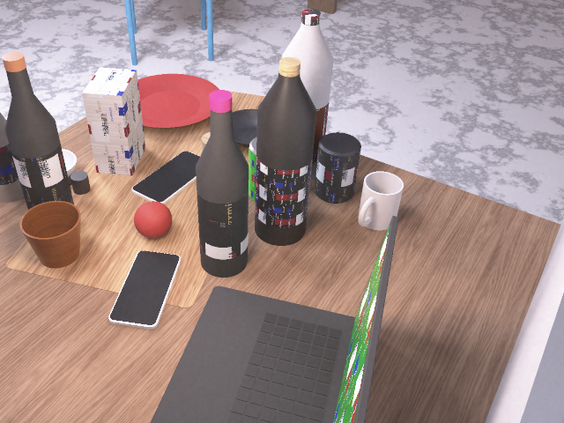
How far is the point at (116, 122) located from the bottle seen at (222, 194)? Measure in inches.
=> 13.3 inches
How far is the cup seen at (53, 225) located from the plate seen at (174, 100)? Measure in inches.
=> 19.4 inches
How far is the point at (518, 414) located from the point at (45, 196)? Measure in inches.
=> 31.5 inches
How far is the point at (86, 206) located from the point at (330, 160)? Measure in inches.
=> 17.3 inches
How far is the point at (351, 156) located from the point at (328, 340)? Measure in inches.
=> 13.3 inches
